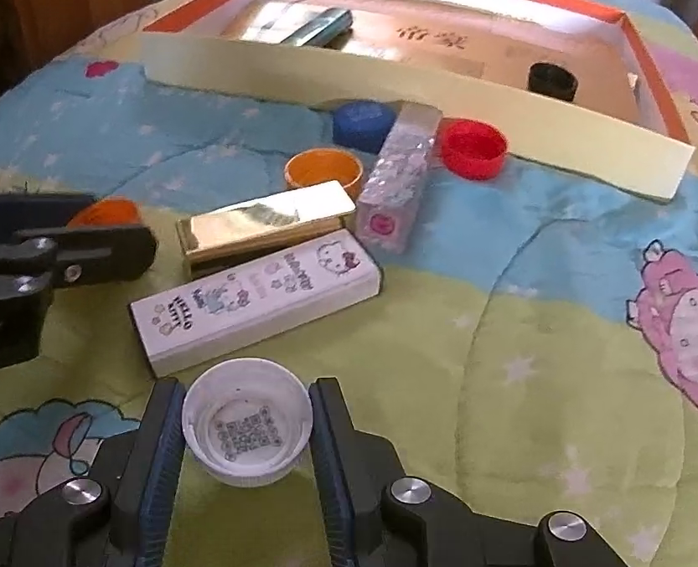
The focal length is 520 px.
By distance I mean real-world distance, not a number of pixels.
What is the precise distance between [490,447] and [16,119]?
0.285 meters

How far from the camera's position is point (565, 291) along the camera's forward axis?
0.176m

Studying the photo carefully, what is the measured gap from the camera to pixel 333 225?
177 mm

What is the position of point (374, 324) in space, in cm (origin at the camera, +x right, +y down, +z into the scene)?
(0.8, 1.3, 16.3)

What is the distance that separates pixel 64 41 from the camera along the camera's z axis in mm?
318

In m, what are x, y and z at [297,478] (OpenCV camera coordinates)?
(-0.012, 0.050, 0.127)

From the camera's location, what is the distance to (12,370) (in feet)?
0.455

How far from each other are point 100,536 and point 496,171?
20.1 cm

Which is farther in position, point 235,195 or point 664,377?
point 235,195

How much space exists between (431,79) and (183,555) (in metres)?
0.210

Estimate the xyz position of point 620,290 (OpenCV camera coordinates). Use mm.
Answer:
(105, 4, 179)

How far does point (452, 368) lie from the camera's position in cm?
15.3

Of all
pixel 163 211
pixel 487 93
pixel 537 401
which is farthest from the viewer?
pixel 487 93

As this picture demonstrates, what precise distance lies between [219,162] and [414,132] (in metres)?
0.086

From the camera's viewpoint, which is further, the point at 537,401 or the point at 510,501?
the point at 537,401

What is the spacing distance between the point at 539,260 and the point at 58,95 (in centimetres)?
27.3

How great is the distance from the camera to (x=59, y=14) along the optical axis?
1.000 feet

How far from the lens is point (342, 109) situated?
0.232 m

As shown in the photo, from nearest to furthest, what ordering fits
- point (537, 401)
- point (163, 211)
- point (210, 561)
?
point (210, 561)
point (537, 401)
point (163, 211)

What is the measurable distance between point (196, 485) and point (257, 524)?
0.064 ft

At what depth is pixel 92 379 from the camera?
0.462 feet

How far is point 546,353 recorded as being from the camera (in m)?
0.158

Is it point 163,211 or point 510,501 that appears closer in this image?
point 510,501
